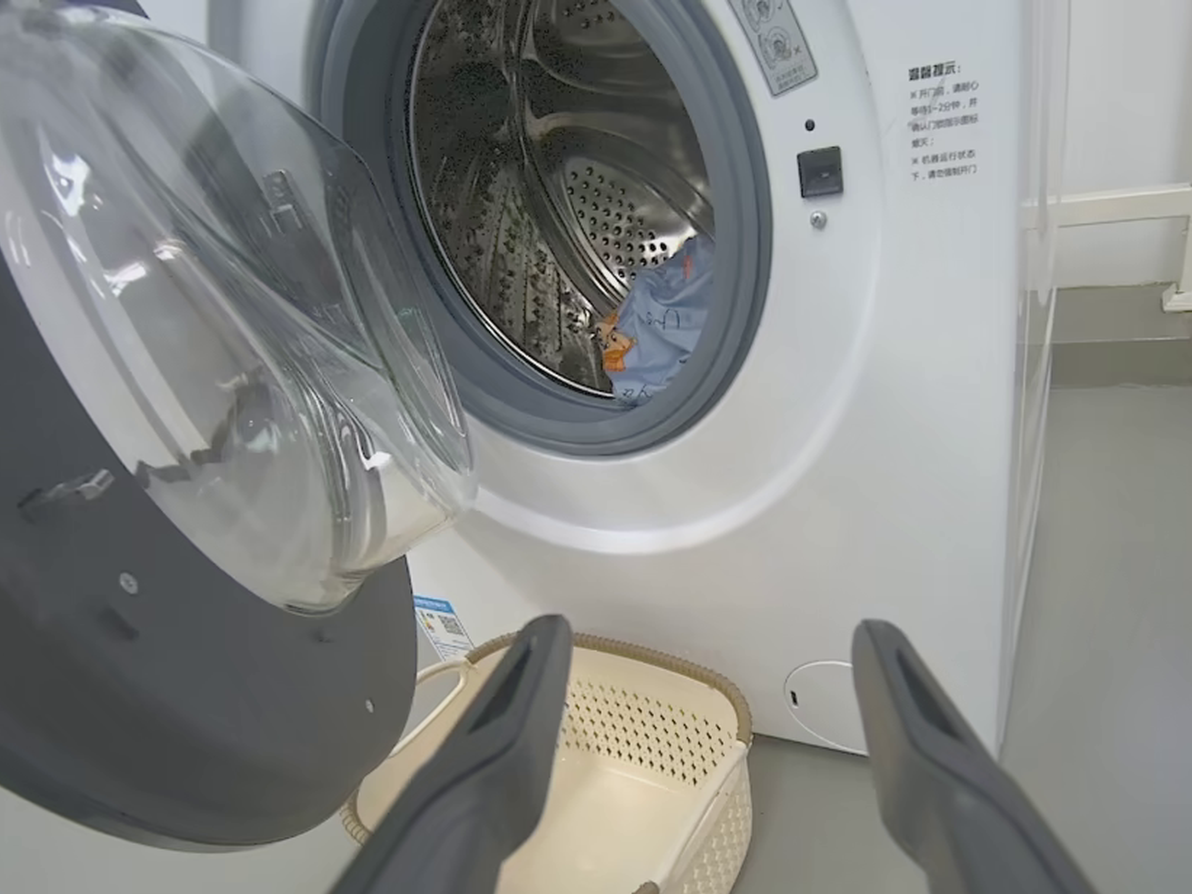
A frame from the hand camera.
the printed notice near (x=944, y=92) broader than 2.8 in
No.

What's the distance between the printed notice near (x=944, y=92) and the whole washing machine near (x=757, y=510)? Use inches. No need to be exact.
My estimate is 10 in.

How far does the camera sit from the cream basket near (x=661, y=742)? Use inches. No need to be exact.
The camera is 24 in from the cream basket near (x=661, y=742).

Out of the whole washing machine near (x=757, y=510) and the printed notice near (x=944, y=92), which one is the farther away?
the whole washing machine

